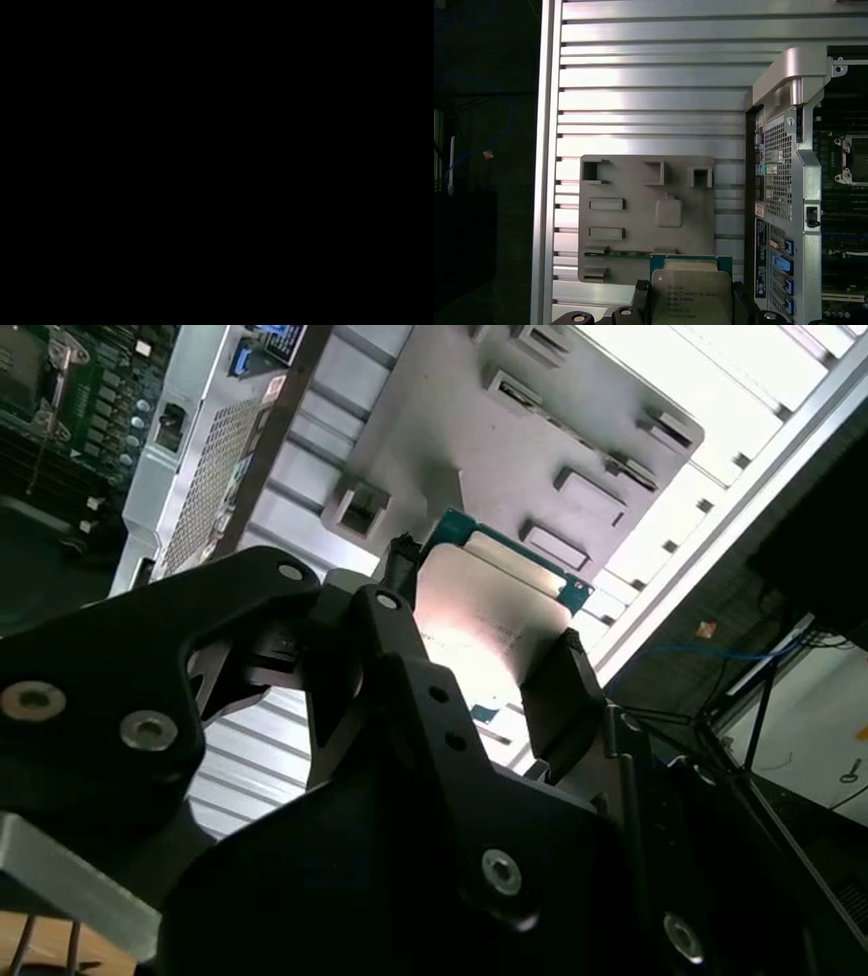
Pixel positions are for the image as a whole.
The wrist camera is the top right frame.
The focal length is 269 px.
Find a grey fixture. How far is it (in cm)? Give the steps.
Pixel: (648, 210)
Edges: (578, 219), (714, 220)
Apparent span = √((714 - 578)² + (220 - 219)²) = 136 px
Real span ≈ 21.8 cm
Depth = focal length × real span / apparent span = 269 × 21.8 / 136 = 43.1 cm
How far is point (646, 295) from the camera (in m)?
0.118
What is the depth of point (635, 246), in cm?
42.7
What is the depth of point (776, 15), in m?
0.432
